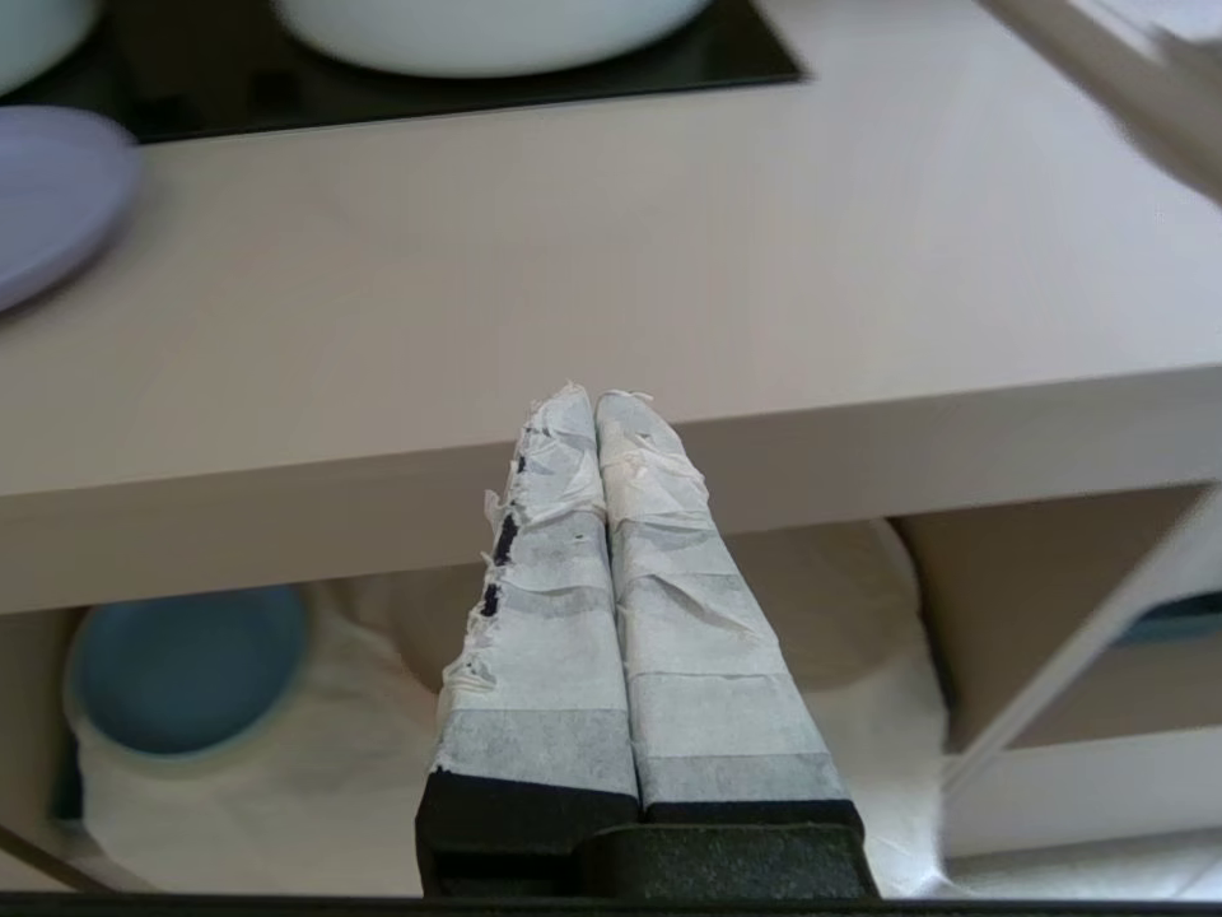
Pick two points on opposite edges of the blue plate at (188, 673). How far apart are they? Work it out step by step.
Physical size ≈ 19.6 cm
Edges: (73, 686), (302, 662)
Size in pixels = √((302 − 73)² + (686 − 662)²) = 230 px
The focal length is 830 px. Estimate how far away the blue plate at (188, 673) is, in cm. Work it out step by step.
Distance from the camera = focal length × physical size / size in pixels = 830 × 19.6 / 230 = 70.7 cm
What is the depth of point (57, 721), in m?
0.710
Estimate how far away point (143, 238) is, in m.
0.429
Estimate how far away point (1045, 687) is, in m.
0.625
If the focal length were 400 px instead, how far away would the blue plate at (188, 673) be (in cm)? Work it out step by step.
Distance from the camera = focal length × physical size / size in pixels = 400 × 19.6 / 230 = 34.1 cm
